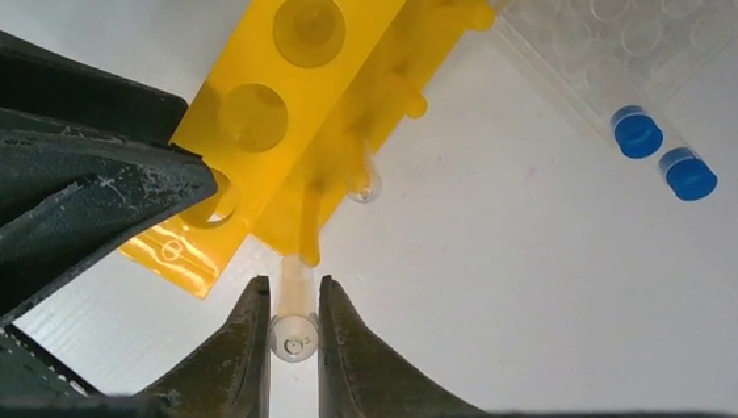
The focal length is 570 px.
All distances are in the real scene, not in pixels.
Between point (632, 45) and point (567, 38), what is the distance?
2.9 centimetres

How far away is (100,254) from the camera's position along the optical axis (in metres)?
0.15

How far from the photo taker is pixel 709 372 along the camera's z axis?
0.34m

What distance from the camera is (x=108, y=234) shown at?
0.514 feet

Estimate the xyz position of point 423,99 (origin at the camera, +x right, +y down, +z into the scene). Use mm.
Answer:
(23, -48, 256)

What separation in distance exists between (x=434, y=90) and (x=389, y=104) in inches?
0.94

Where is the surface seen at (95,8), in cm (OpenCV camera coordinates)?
(-12.3, -9.1, 24.4)

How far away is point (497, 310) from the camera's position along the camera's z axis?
31.2 cm

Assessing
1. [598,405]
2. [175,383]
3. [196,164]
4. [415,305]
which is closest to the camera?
[175,383]

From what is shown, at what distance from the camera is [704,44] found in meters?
0.27

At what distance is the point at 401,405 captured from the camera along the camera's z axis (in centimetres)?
7.2

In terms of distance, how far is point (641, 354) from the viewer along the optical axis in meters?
0.33

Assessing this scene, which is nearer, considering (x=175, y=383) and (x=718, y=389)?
(x=175, y=383)

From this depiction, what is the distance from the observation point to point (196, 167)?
16.1 centimetres

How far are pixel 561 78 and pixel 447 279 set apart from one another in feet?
0.37

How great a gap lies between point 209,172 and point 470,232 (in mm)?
165

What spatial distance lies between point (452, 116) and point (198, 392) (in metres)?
0.22

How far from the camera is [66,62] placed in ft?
0.54

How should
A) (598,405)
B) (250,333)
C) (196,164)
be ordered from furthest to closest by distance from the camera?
1. (598,405)
2. (196,164)
3. (250,333)

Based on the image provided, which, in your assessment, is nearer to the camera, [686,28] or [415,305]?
[686,28]

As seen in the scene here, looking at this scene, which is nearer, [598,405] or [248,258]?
[248,258]

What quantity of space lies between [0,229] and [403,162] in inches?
7.26

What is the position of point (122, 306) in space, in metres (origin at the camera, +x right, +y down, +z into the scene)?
(-0.134, 0.053, 0.293)
